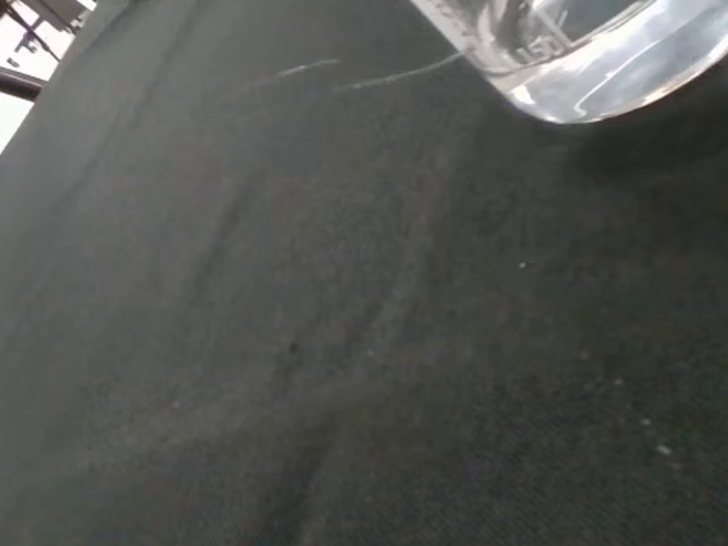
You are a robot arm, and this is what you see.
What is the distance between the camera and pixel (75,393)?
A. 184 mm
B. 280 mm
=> B
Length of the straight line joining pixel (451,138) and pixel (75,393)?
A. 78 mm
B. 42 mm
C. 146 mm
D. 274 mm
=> C
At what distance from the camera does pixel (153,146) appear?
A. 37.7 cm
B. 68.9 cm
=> A
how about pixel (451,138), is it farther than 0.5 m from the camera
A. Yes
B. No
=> B
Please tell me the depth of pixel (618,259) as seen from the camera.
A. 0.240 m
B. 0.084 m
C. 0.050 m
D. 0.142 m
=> D
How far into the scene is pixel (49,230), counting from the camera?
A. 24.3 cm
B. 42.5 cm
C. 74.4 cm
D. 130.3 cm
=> B
